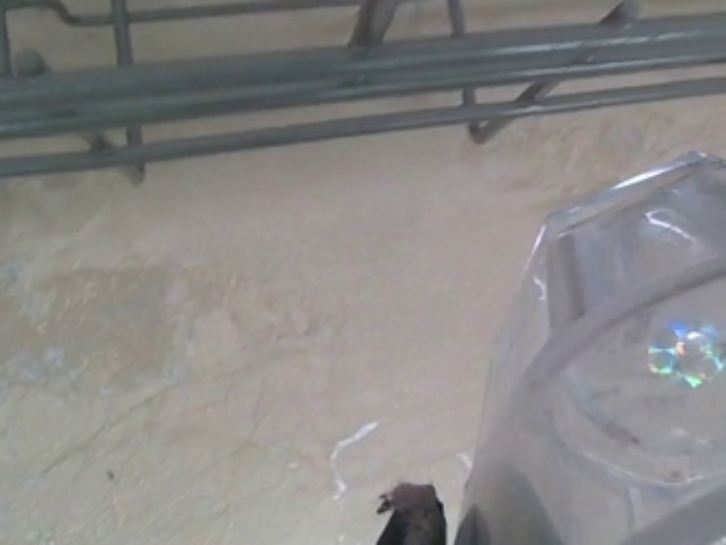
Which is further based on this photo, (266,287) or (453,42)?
(266,287)

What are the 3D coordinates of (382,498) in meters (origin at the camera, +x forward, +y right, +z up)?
(0.297, 0.007, -0.079)

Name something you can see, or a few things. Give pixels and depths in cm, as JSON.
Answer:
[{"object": "dish rack", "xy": [421, 65], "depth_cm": 15.5}]

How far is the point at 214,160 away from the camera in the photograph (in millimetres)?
303

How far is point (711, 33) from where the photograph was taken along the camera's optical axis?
158 millimetres

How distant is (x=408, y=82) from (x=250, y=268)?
5.96 inches

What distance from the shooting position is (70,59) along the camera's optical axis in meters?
0.299

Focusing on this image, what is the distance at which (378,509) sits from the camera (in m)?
0.297

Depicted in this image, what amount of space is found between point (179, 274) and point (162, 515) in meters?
0.081

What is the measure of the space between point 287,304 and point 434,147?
78mm

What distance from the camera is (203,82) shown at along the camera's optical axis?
0.148 metres

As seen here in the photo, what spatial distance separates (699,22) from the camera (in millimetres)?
159

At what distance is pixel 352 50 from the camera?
0.498ft

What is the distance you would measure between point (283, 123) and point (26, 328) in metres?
0.110

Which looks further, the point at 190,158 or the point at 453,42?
the point at 190,158

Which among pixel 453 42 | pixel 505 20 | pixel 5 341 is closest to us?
pixel 453 42

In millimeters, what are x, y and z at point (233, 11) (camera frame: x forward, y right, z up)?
(306, -46, 94)

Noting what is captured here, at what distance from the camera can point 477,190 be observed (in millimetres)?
310
